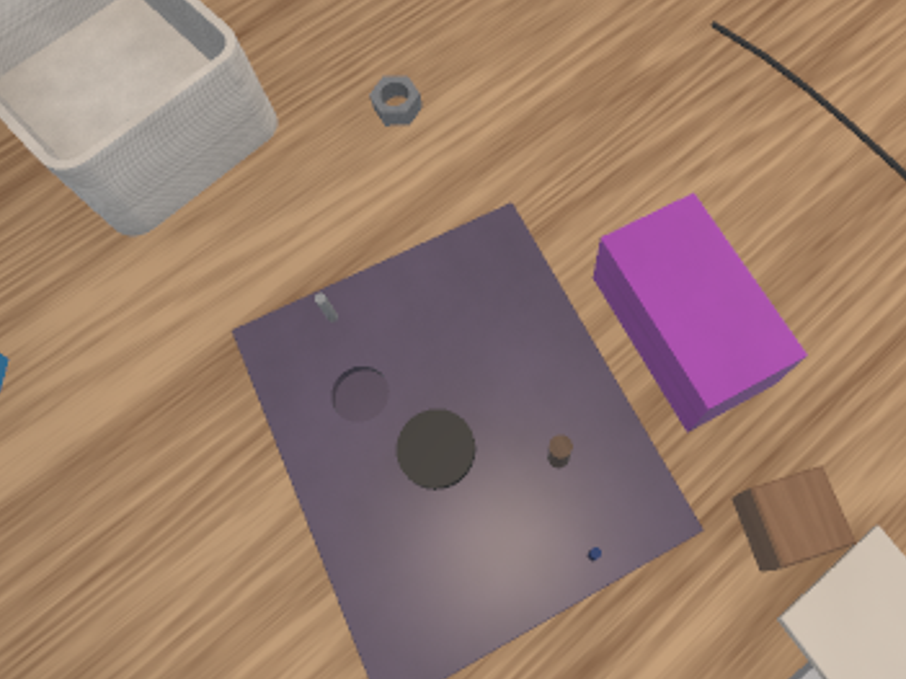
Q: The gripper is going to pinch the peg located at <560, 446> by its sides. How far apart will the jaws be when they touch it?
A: 1.1 cm.
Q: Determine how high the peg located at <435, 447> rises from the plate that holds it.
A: 0.8 cm.
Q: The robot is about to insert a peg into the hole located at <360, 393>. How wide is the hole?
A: 2.9 cm.
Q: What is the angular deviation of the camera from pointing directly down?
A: 20°.
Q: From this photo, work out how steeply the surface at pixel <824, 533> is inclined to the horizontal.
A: 0°.
